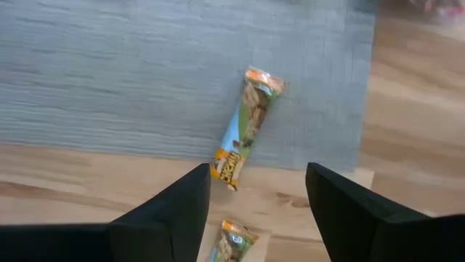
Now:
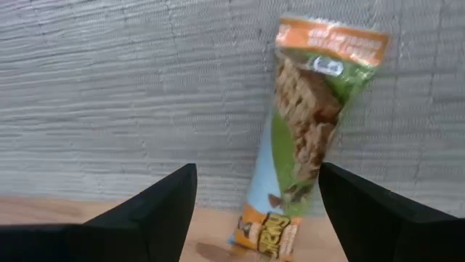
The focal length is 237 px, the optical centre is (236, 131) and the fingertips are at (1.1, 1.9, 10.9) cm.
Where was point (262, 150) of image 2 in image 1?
[233, 117]
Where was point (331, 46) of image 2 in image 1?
[266, 81]
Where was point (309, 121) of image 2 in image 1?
[255, 107]
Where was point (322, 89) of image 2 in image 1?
[262, 96]
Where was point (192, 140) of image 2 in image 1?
[194, 114]
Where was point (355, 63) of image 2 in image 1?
[274, 89]
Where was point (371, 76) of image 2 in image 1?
[279, 95]
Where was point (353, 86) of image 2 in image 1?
[273, 96]
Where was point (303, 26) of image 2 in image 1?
[257, 71]
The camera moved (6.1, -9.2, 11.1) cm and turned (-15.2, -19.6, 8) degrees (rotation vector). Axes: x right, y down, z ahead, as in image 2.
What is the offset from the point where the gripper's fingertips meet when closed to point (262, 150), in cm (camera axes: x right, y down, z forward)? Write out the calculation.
In image 1: (233, 117)
Lens distortion: small
Without the rotation = (233, 117) rotated by (15.2, 19.6, -8) degrees = (312, 43)
Parallax in y = 43 − 150 = -107 px
Pixels from centre = 43 − 131 = -88 px
Depth = (focal length × move down − pixels from centre × move ahead) / parallax = (237 × (-9.2) − (-88) × 11.1) / (-107) = (-2180.4 − (-976.8)) / (-107) = -1203.6 / (-107) = 11.2 cm
Right of the camera = (x − centre x) × depth / focal length = (262 − 236) × 11.2 / 237 = 1.2 cm
Down from the camera = (y − centre y) × depth / focal length = (150 − 131) × 11.2 / 237 = 0.9 cm
Offset = (right, down, depth) − fingertips = (1.2, 0.9, 11.2) − (1.1, 1.9, 10.9) = (0.1, -1.0, 0.3) cm
Between the fingers? maybe
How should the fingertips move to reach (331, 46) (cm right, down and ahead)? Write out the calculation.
In image 1: (266, 81)
Lens distortion: small
Without the rotation = (266, 81) rotated by (15.2, 19.6, -8) degrees = (350, -12)
Parallax in y = -12 − 46 = -58 px
Pixels from centre = -12 − 131 = -143 px
Depth = (focal length × move down − pixels from centre × move ahead) / parallax = (237 × (-9.2) − (-143) × 11.1) / (-58) = (-2180.4 − (-1587.3)) / (-58) = -593.1 / (-58) = 10.2 cm
Right of the camera = (x − centre x) × depth / focal length = (331 − 236) × 10.2 / 237 = 4.1 cm
Down from the camera = (y − centre y) × depth / focal length = (46 − 131) × 10.2 / 237 = -3.7 cm
Offset = (right, down, depth) − fingertips = (4.1, -3.7, 10.2) − (1.1, 1.9, 10.9) = (3.0, -5.6, -0.7) cm
Between the fingers? no
